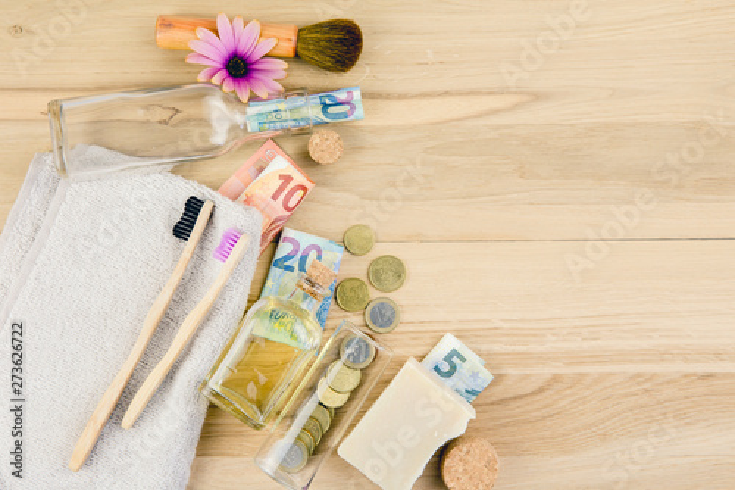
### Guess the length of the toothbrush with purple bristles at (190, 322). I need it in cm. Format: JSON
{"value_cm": 13.9}

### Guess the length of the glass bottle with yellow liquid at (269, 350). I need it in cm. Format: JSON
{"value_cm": 11.2}

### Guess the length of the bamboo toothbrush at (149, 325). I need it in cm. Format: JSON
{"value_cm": 18.5}

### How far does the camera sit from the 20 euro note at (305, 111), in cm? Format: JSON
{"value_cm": 57.4}

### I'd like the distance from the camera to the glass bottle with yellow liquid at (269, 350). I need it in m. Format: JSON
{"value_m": 0.561}

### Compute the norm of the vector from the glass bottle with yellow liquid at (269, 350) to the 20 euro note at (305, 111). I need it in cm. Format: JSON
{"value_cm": 15.8}

